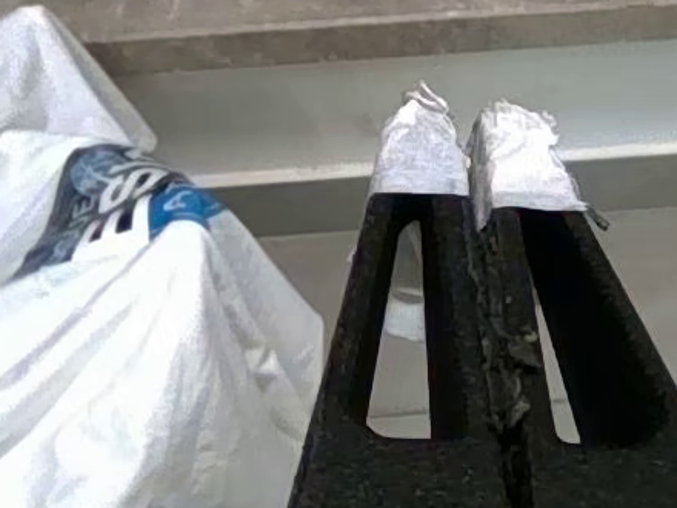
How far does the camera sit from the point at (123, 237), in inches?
roughly 21.0 in
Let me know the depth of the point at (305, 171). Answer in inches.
roughly 40.2 in
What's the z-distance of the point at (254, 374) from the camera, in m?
roughly 0.552 m
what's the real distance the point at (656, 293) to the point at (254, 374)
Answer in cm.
roughly 54.7 cm
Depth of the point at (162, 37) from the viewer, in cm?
roughly 86.8 cm
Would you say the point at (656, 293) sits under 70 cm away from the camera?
no
